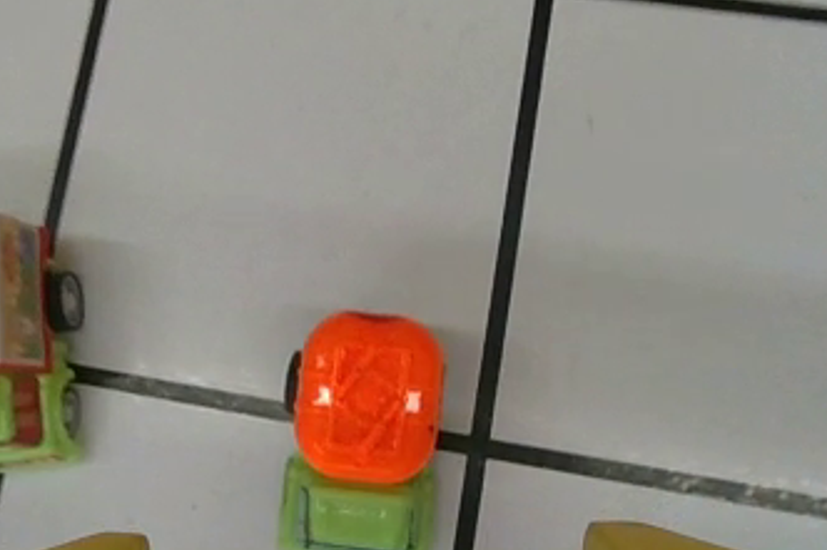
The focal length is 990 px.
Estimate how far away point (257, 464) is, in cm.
20.4
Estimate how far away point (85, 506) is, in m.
0.21
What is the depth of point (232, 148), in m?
0.22
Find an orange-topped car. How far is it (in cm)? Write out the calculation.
Location: (362, 394)
Edge pixels: (297, 433), (433, 444)
Size in the image = sqrt((433 - 297)^2 + (444 - 433)^2) = 136 px
Actual size: about 2.3 cm
Depth = focal length * actual size / size in the image = 990 * 2.3 / 136 = 16.7 cm
